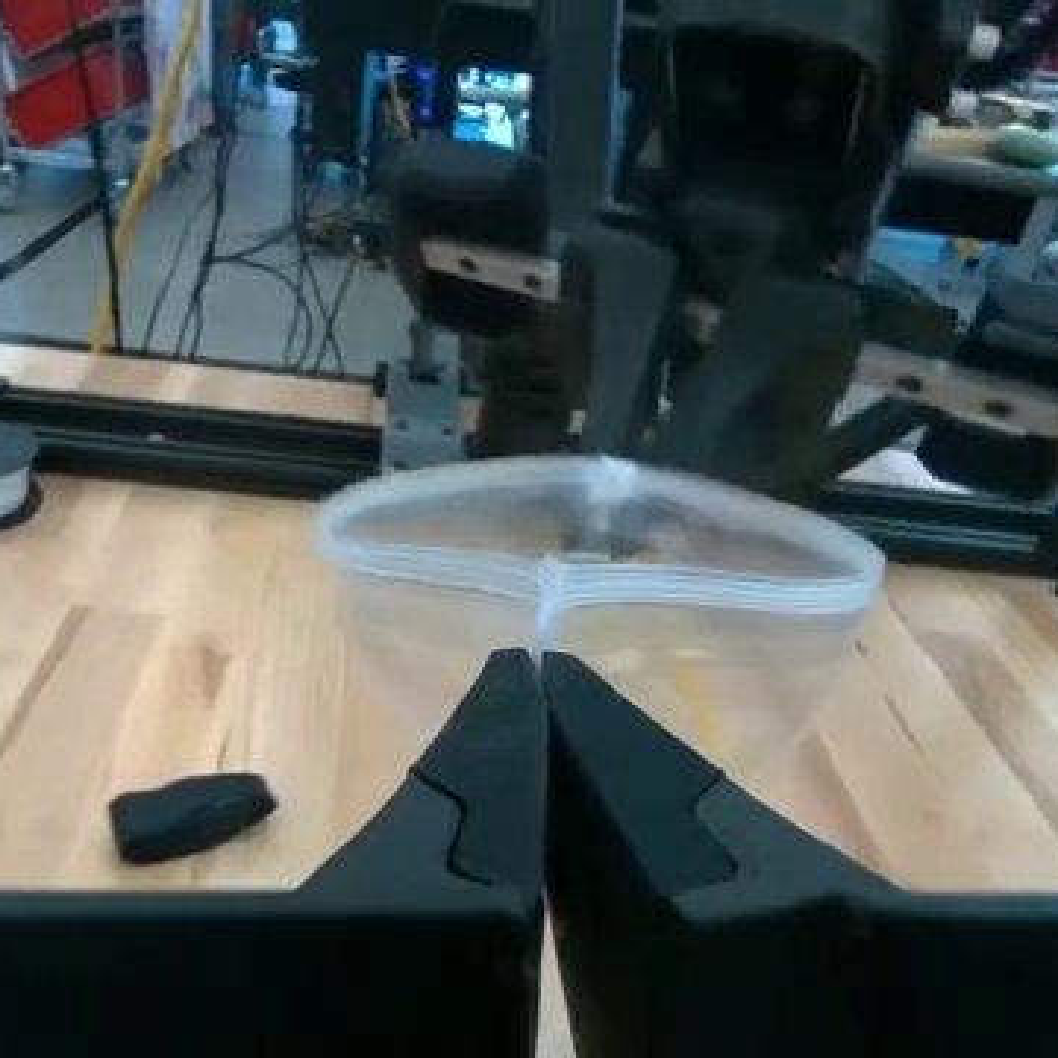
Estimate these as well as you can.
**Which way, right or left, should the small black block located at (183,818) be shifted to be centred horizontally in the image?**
right

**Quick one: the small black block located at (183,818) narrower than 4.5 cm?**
yes

